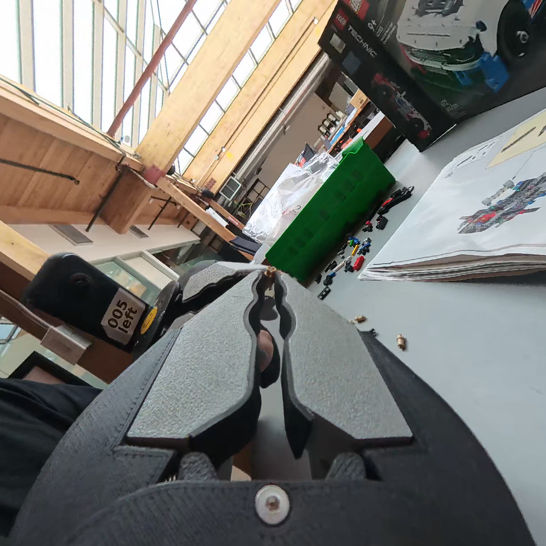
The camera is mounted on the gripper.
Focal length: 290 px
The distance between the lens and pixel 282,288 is 120 millimeters.
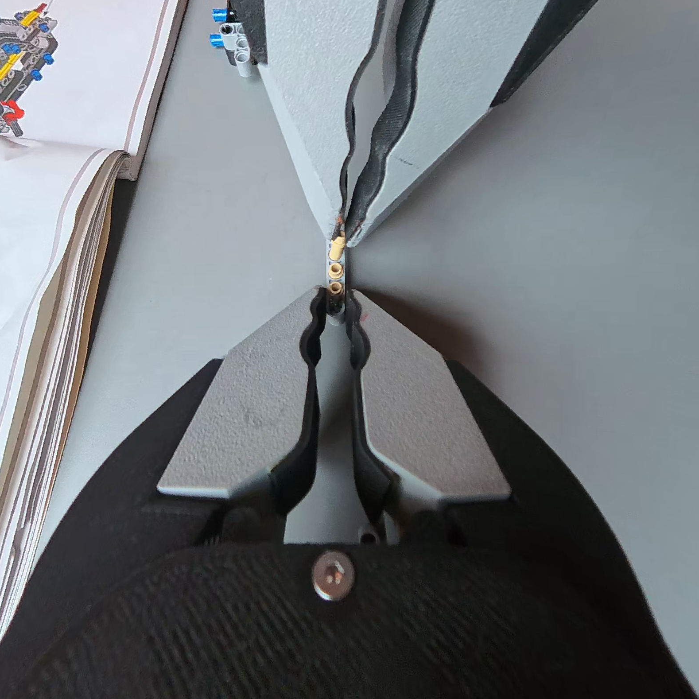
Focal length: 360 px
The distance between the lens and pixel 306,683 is 43 millimeters.
